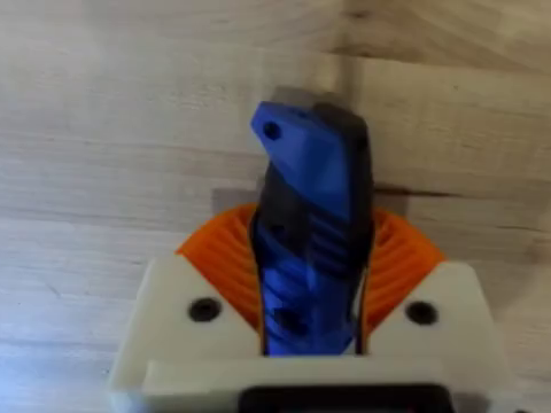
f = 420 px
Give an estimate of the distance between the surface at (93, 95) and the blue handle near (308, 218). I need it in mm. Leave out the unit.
105

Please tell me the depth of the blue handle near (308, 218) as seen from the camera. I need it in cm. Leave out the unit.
17.5

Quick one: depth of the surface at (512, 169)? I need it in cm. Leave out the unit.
18.6

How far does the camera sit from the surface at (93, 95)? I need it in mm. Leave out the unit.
184

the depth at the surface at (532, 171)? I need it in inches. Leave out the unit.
7.3

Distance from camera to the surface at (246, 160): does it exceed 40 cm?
No.

